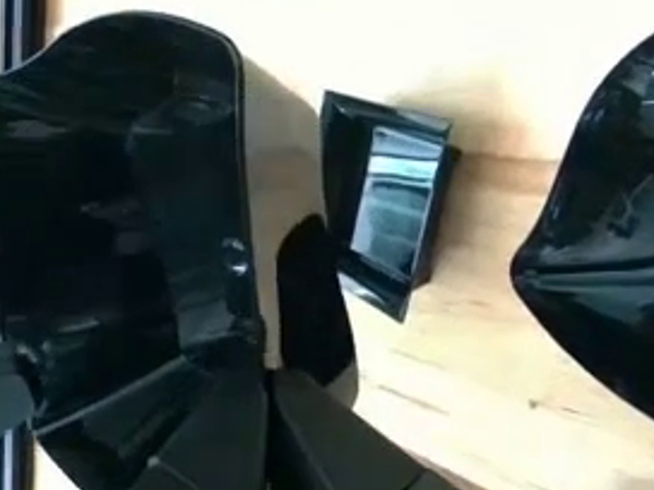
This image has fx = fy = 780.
### From where the camera sits, does the spot at pixel (282,464) lie nearer than the spot at pixel (515,126)? Return a boolean.
True

### distance from camera to the spot at pixel (542,25)?
0.228 meters

### Give me the range from the camera to the spot at pixel (433,447).
0.261 meters

### distance camera the spot at pixel (494,61)
0.242 meters

### Is it the spot at pixel (15,464) or the spot at pixel (506,56) that's farther from the camera?
The spot at pixel (15,464)

